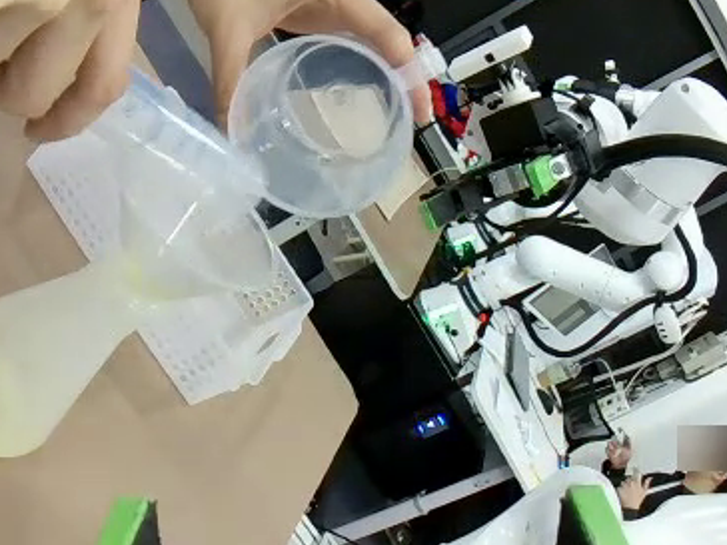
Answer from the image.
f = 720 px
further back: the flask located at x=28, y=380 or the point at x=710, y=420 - the point at x=710, y=420
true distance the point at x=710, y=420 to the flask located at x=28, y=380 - 4144 mm
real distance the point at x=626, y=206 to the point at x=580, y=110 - 106 mm
